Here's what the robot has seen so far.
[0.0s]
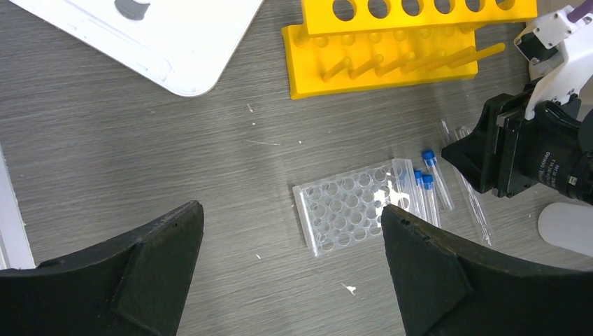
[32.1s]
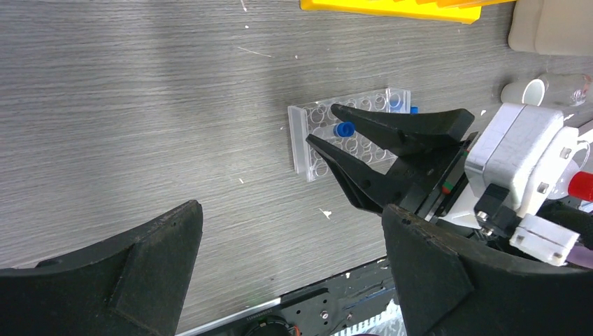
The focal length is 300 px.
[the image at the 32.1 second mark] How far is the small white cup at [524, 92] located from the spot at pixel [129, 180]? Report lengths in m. approximately 0.496 metres
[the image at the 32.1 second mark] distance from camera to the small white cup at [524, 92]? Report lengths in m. approximately 0.408 metres
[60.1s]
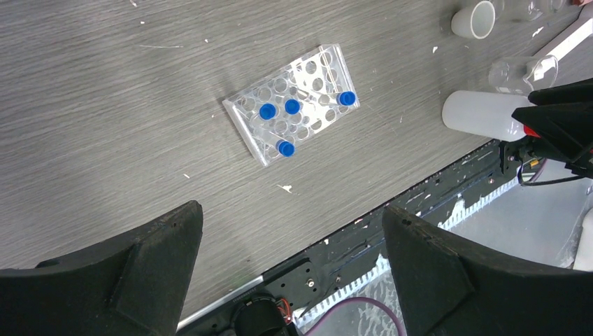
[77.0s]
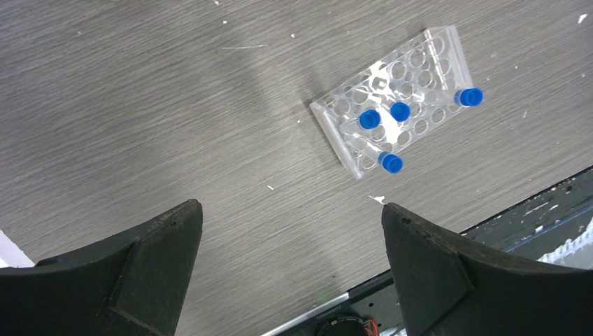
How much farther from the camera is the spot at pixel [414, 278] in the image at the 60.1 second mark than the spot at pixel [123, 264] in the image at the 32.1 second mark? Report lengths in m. 0.027 metres
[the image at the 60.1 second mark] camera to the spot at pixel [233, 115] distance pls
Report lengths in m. approximately 0.298 metres
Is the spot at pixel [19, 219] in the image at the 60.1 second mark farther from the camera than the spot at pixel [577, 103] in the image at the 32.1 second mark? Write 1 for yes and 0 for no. 0
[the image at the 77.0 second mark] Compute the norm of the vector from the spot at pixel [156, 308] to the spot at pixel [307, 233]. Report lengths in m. approximately 0.233 metres
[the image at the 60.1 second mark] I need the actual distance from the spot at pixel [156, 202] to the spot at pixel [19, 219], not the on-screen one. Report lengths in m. approximately 0.114 metres
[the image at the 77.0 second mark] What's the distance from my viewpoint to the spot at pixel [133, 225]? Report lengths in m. approximately 0.277 metres
